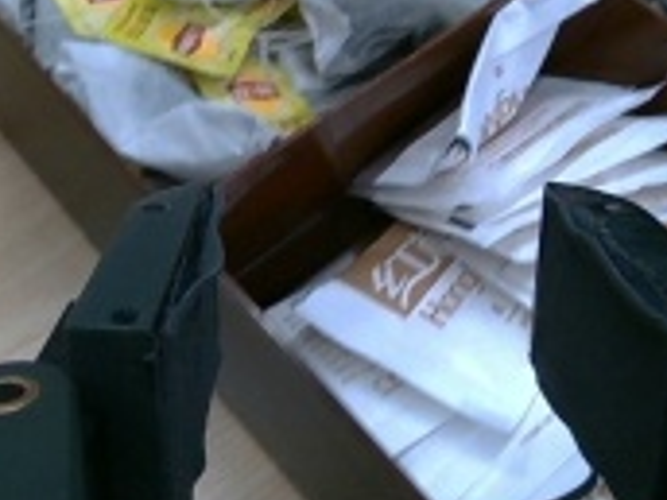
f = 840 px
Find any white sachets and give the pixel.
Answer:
<494, 304>
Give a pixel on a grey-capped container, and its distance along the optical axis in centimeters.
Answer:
This image doesn't seem to have a grey-capped container in it.
